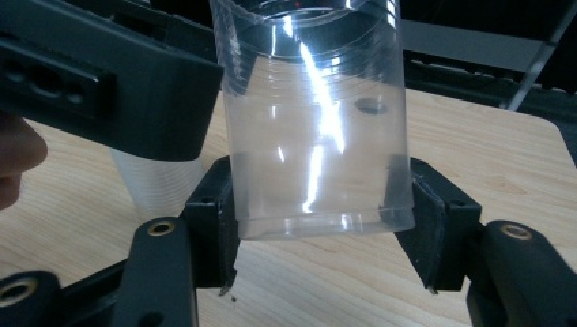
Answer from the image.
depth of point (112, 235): 10.3 inches
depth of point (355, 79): 2.9 inches
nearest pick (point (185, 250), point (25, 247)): Point (185, 250)
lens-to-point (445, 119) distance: 16.6 inches
